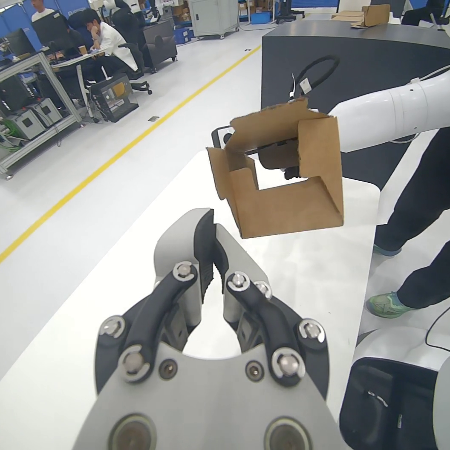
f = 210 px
> Could you estimate how far the carton is from the camera? Answer in m.
roughly 0.161m
> What gripper opening do I need for the carton? Answer in m.
roughly 0.089m
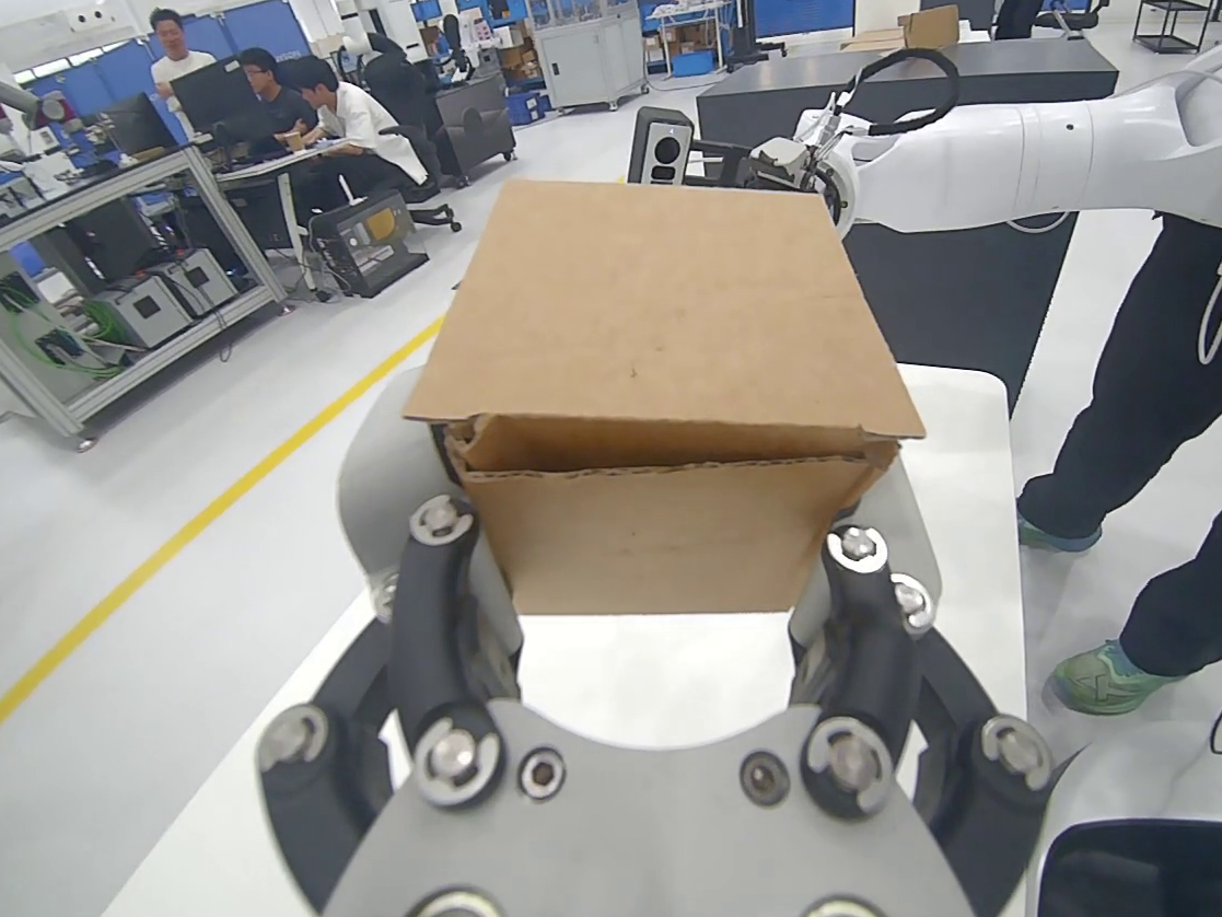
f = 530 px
> Could you estimate how far the carton is from the camera? Answer in m.
roughly 0.095m
